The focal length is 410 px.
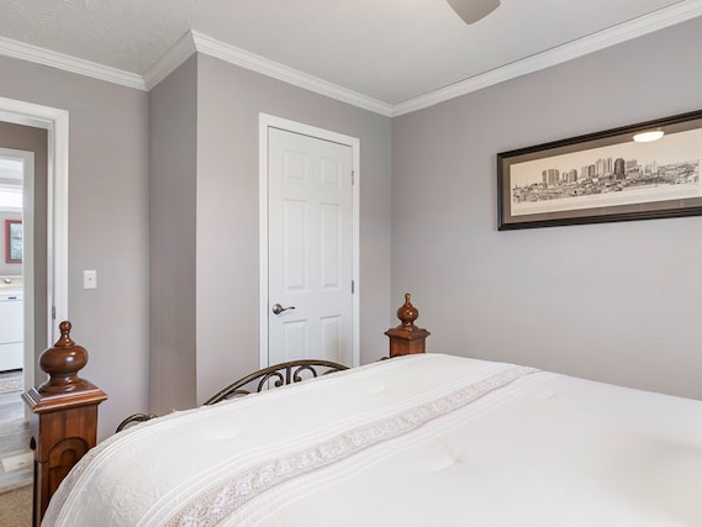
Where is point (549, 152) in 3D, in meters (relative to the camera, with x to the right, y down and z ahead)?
(1.17, -0.65, 2.47)

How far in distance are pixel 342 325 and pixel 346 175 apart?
1.10 meters

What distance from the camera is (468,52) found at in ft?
8.08

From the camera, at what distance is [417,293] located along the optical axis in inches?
124

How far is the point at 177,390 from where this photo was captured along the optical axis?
8.02 ft

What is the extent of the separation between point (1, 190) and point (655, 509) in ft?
21.6

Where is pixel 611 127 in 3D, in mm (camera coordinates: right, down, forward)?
(1392, -727, 2260)

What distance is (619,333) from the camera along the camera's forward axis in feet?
7.31

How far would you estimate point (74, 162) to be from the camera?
2.47m

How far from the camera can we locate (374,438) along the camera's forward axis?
3.30 ft

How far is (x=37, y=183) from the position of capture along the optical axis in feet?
9.71

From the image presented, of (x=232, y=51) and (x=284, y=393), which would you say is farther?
(x=232, y=51)

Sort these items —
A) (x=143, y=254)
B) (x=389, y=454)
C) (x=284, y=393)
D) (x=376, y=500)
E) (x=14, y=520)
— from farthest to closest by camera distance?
(x=143, y=254) > (x=14, y=520) > (x=284, y=393) > (x=389, y=454) > (x=376, y=500)

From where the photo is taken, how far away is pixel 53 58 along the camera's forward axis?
237 centimetres

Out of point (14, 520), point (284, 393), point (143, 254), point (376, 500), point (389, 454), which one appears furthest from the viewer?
point (143, 254)

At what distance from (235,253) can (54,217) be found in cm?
109

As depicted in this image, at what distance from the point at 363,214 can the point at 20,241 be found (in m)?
4.70

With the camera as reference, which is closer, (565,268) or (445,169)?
(565,268)

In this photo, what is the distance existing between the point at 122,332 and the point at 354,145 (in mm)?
2064

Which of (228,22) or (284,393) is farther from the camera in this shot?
(228,22)

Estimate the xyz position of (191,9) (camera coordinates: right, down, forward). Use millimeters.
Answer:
(-776, -1239, 1998)

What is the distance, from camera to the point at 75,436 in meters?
1.05

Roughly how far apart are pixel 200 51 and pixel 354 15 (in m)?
0.87
